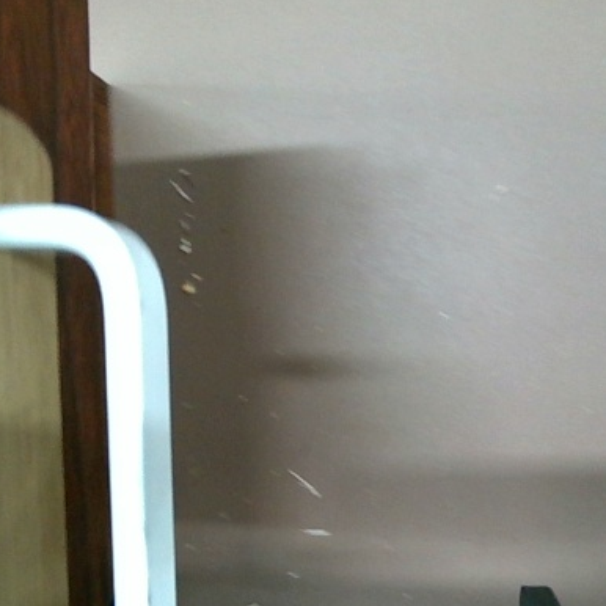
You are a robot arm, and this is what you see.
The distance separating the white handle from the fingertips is 0.10 m.
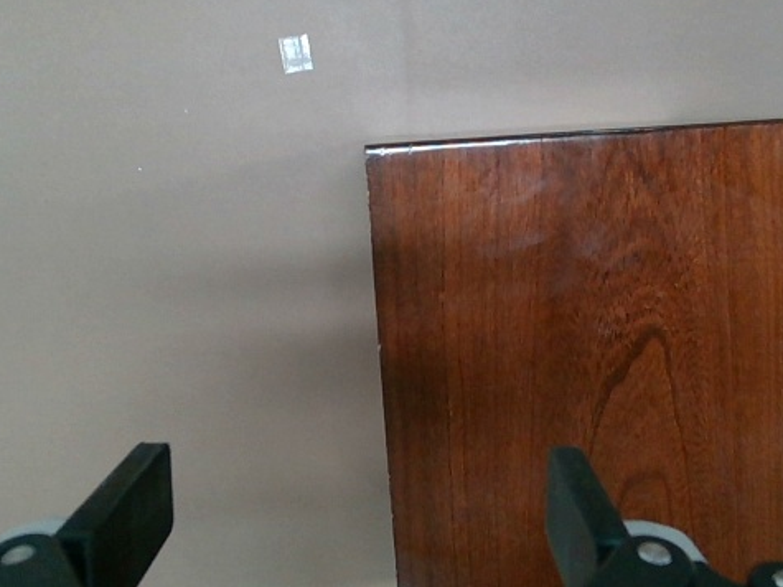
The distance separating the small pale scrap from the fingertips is 0.43 m.
